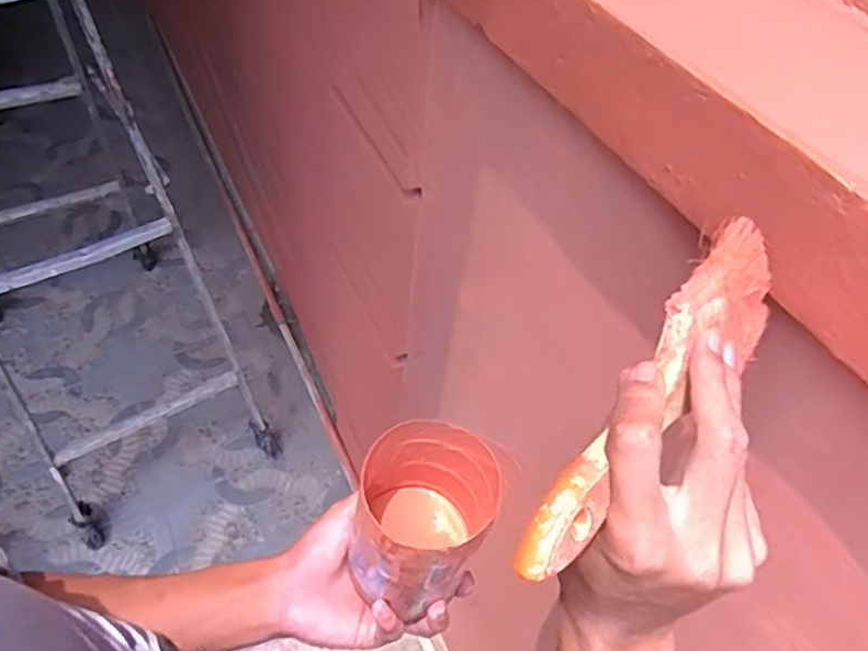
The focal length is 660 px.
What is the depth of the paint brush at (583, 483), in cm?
28.4
